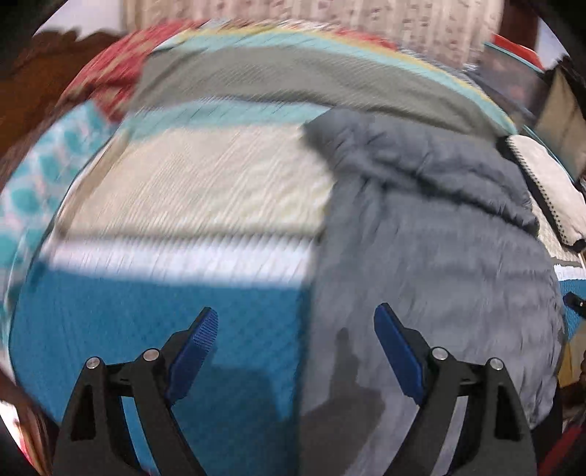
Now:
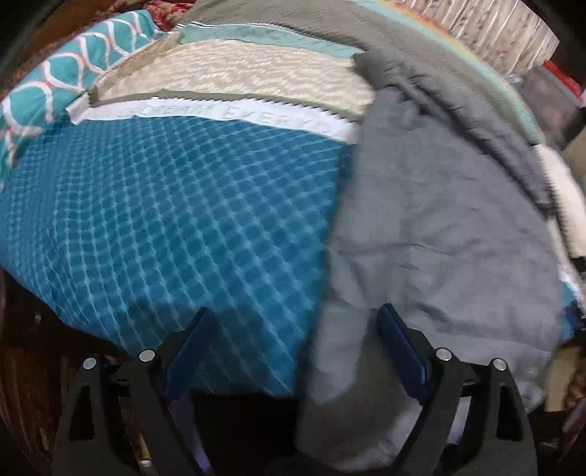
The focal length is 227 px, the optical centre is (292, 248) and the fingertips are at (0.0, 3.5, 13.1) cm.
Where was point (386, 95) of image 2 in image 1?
[343, 186]
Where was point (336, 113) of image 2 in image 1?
[292, 237]
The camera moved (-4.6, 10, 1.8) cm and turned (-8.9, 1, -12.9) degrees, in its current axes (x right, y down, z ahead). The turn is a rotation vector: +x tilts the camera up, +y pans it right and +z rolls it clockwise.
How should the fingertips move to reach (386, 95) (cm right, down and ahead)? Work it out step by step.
Match in image 1: (343, 186)
Lens distortion: too large to triangulate
Depth by eye ≈ 21.1 cm
Right of the camera ≈ 11.4 cm
Down from the camera ≈ -18.7 cm
From the fingertips = (right, down, depth) − fingertips = (11.4, -18.7, 21.1) − (0.0, 3.5, 13.1) = (11.4, -22.2, 8.0) cm
Is that point where the fingertips would close? no
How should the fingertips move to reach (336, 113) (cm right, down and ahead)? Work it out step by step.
Match in image 1: (292, 237)
Lens distortion: too large to triangulate
Depth by eye ≈ 21.6 cm
Right of the camera ≈ 4.9 cm
Down from the camera ≈ -15.0 cm
From the fingertips = (right, down, depth) − fingertips = (4.9, -15.0, 21.6) − (0.0, 3.5, 13.1) = (4.9, -18.5, 8.5) cm
Is that point where the fingertips would close? no
